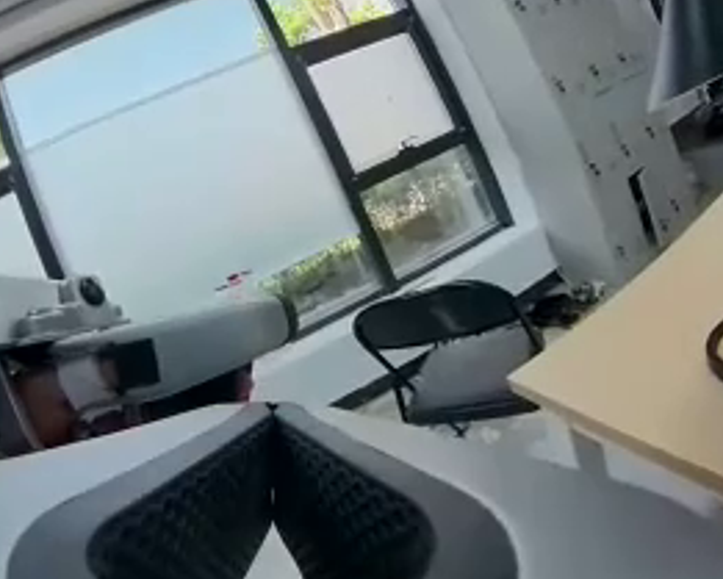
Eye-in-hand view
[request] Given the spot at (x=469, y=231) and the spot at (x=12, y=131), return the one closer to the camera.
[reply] spot at (x=12, y=131)
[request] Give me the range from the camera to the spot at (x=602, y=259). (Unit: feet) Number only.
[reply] 7.0
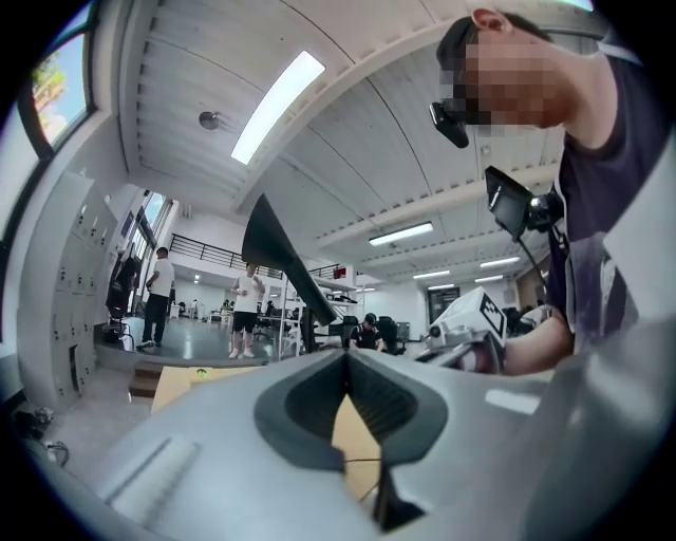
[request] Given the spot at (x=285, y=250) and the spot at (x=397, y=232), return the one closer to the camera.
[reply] spot at (x=285, y=250)
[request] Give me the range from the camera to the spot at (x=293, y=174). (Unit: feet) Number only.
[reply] 6.1
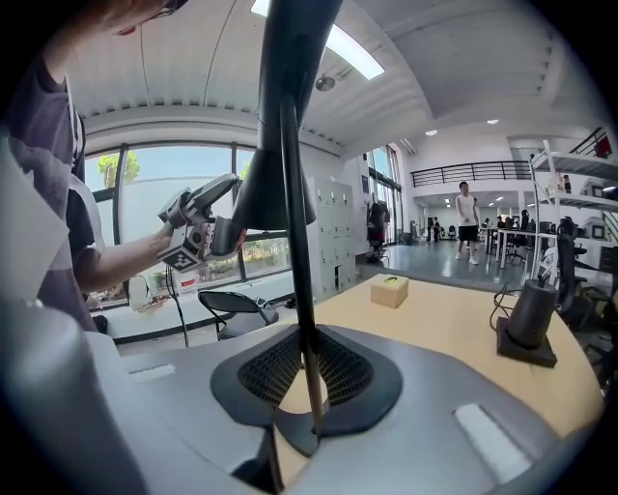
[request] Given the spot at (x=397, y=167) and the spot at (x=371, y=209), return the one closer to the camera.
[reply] spot at (x=371, y=209)
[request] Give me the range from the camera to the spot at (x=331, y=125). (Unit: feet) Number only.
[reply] 6.5
